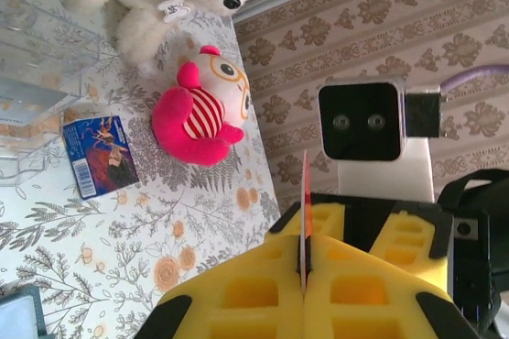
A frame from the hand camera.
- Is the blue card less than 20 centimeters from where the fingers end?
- No
